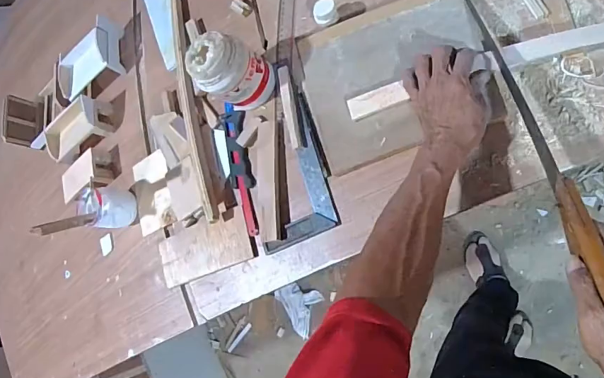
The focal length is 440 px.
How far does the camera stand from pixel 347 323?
316 mm

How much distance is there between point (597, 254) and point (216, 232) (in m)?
0.508

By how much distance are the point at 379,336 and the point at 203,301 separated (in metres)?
0.408

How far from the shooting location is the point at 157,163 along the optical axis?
28.44 inches

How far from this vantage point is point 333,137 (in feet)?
1.883

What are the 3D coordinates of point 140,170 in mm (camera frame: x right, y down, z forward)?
(-288, -41, 727)

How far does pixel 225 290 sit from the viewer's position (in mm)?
634

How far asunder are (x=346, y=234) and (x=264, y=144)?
0.565 ft

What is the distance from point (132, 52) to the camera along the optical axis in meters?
0.803

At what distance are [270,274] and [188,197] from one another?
0.570ft

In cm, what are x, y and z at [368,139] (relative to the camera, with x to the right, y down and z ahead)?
(8.2, -6.3, 54.8)

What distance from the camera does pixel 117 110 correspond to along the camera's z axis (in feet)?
2.571

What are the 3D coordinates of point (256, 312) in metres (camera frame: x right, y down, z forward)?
(-0.169, 0.405, 1.448)

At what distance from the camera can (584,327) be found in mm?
286

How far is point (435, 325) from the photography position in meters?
1.214

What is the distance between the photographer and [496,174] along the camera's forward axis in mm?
494
